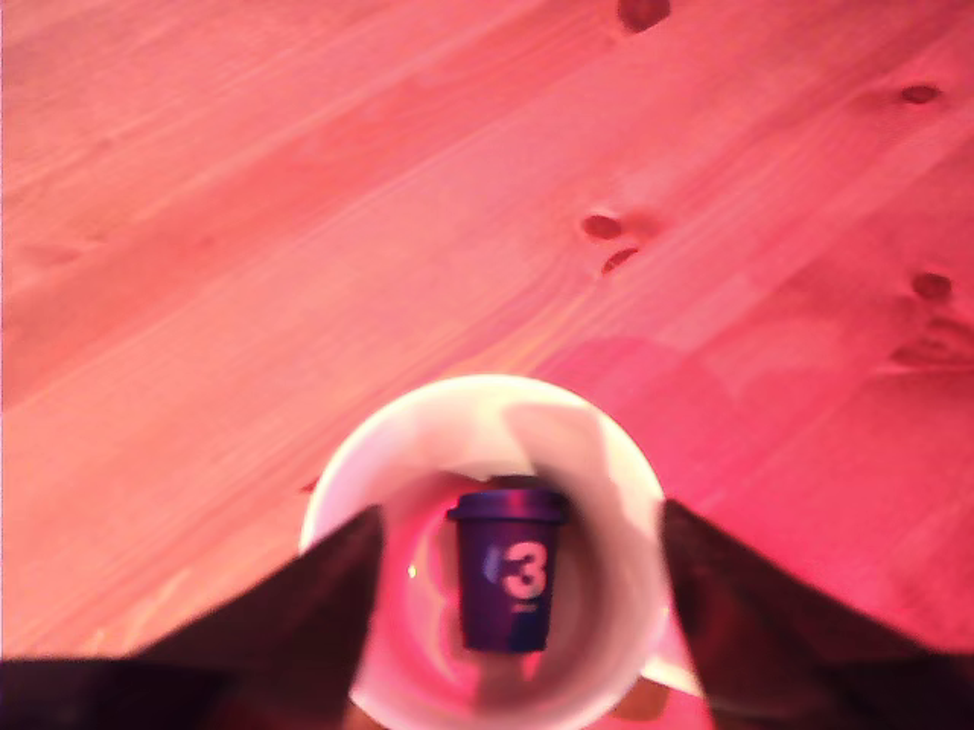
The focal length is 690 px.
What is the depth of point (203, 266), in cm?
27.4
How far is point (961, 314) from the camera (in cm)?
26.2
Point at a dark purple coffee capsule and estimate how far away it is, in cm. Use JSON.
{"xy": [512, 568], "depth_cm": 17.9}
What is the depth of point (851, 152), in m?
0.296
